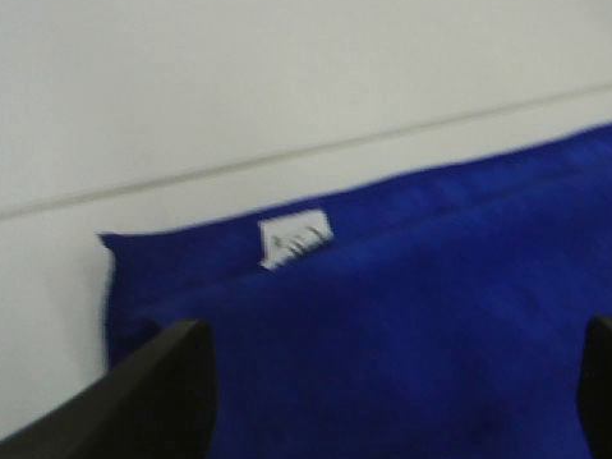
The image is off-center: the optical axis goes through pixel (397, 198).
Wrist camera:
Query: Determine the vector, in inches, from the camera's origin to the small white tag, with components along x right, y forward, z up.
Result: -1.6, 9.6, -0.6
